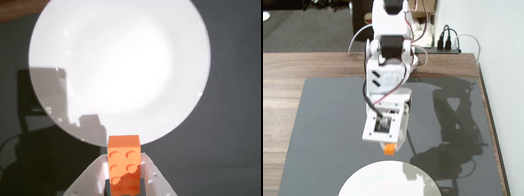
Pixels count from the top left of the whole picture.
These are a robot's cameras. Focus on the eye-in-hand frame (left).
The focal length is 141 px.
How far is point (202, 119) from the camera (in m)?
0.154
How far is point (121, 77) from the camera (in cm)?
15.4
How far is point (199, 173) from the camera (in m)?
0.152
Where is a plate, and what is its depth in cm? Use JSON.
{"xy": [122, 61], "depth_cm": 15.4}
